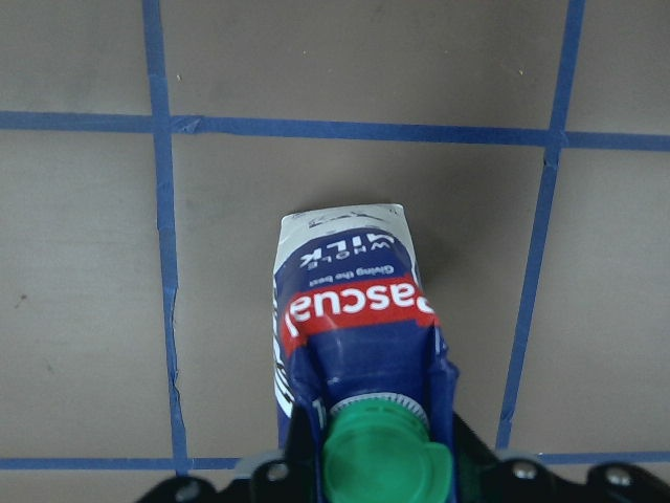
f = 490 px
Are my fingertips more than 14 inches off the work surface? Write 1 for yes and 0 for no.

0

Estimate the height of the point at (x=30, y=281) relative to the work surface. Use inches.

0.0 inches

